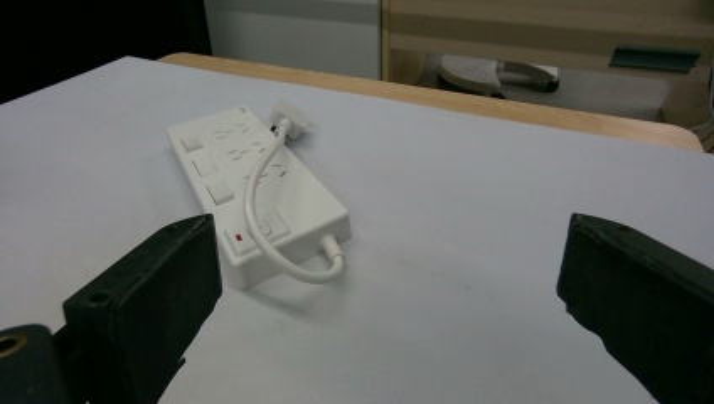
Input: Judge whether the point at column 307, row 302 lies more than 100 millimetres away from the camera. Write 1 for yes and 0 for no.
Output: 1
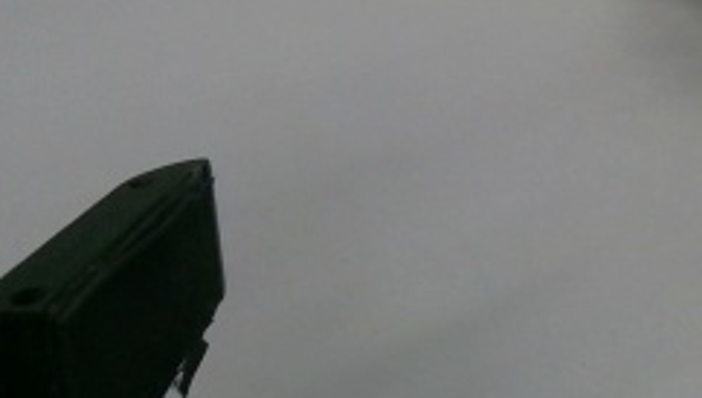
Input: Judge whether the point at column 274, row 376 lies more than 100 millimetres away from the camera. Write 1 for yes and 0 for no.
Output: 1
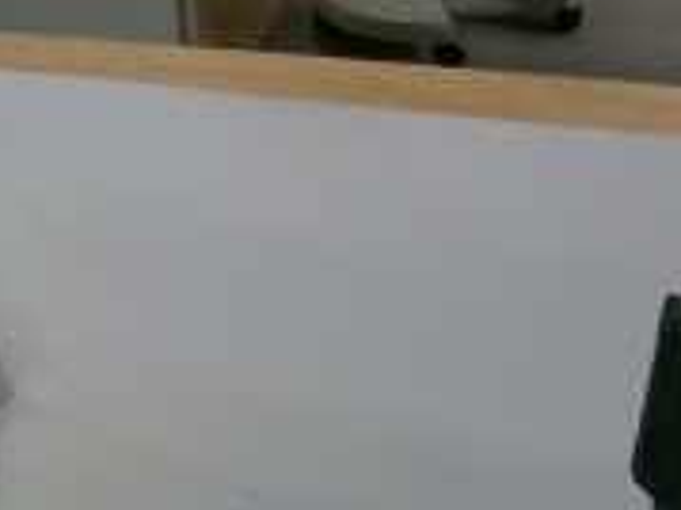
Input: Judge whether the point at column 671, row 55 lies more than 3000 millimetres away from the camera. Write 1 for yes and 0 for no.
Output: 0
